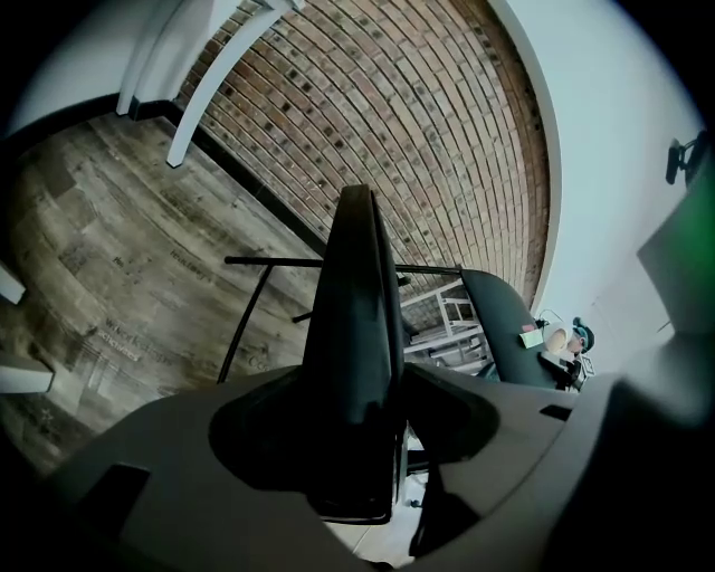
Question: I'm wondering how far the spot at pixel column 237, row 207 is from the spot at pixel column 287, row 205.
(A) 24.9 cm
(B) 43.8 cm
Answer: A

Question: What's the straight distance from the spot at pixel column 311, row 139 over to the spot at pixel column 310, row 161?
(A) 13.8 cm
(B) 9.8 cm
(C) 6.9 cm
(D) 4.9 cm
Answer: B

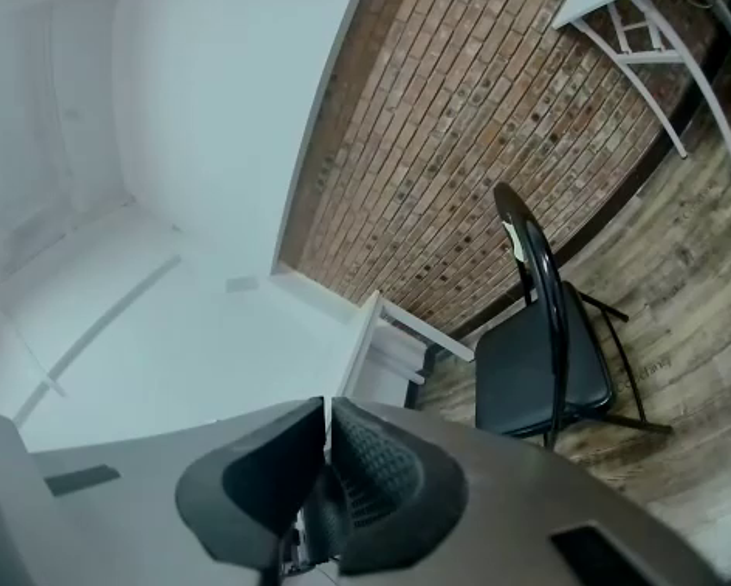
Question: I'm wondering how far the spot at pixel column 454, row 180 is from the spot at pixel column 155, row 135.
(A) 355.9 cm
(B) 92.0 cm
(C) 46.7 cm
(D) 180.9 cm
Answer: D

Question: What's the straight distance from the spot at pixel column 443, row 239 over to the spot at pixel column 259, row 310?
(A) 25.8 cm
(B) 55.4 cm
(C) 255.8 cm
(D) 119.0 cm
Answer: D

